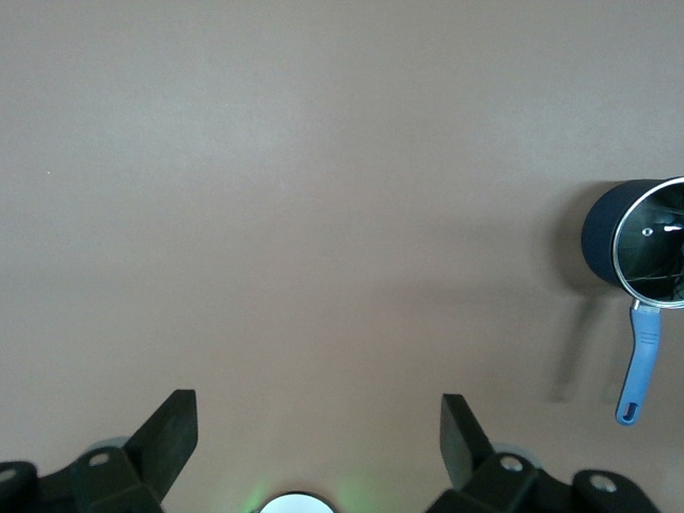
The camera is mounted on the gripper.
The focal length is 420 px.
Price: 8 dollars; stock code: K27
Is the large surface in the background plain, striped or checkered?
Plain
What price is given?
The price given is 8 dollars.
the depth at the spot at pixel (332, 310)?
64.2 cm
distance the spot at pixel (324, 307) and the saucepan at (637, 253)
46.5 cm
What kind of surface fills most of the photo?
A plain, smooth greyish-beige surface
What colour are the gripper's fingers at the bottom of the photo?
Black
For this image, is the spot at pixel (206, 395) less than 100 cm away from the camera? (yes/no)
Yes
